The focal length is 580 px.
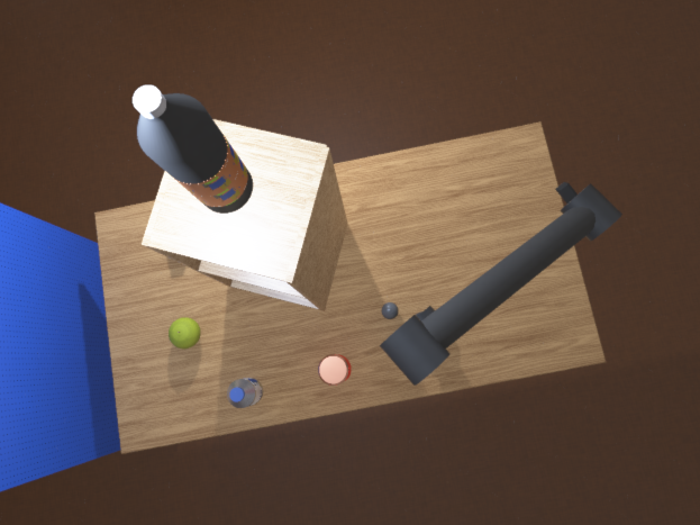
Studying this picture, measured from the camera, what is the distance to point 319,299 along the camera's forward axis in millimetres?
1238

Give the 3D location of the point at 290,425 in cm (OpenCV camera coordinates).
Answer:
(-22.4, 61.1, 217.7)

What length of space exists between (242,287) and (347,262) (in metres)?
0.261

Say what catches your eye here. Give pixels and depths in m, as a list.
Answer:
- bottle [244,392]: 1.240 m
- can [334,369]: 1.236 m

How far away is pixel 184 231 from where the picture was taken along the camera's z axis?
896mm

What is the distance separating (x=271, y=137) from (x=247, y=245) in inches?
6.97

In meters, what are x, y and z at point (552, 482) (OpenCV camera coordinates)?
(0.724, 0.789, 2.096)

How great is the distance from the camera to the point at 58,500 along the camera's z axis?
2.176 meters

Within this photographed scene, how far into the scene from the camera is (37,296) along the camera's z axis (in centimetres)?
138.0

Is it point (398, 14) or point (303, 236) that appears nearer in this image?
point (303, 236)

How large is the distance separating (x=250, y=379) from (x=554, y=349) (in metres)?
0.699

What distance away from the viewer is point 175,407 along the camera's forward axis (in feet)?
4.467

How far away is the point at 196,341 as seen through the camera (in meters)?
1.343

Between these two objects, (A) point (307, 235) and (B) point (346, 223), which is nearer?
(A) point (307, 235)

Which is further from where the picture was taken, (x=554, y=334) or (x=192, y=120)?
(x=554, y=334)

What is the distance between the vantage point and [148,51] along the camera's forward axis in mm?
2466

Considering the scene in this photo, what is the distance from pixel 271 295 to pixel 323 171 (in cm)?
54.8

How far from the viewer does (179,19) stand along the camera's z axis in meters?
2.483
